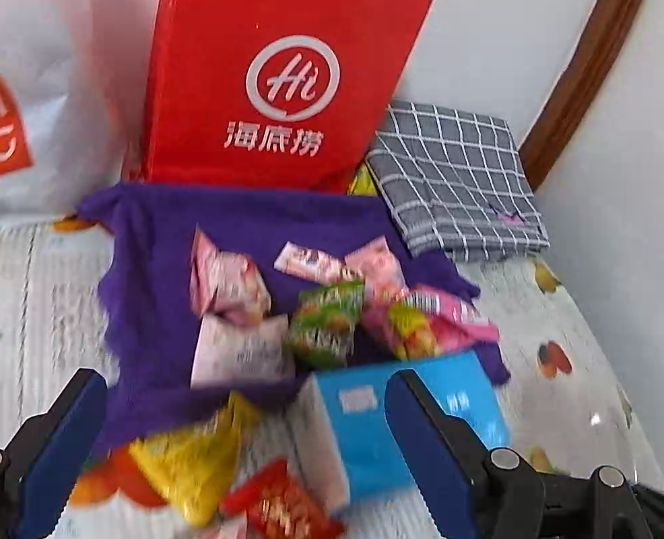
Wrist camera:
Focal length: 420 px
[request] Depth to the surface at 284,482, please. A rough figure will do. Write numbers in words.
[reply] Twenty-four centimetres
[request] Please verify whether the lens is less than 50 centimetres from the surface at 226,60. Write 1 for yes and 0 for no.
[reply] 1
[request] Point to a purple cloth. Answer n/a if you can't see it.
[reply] 154,255
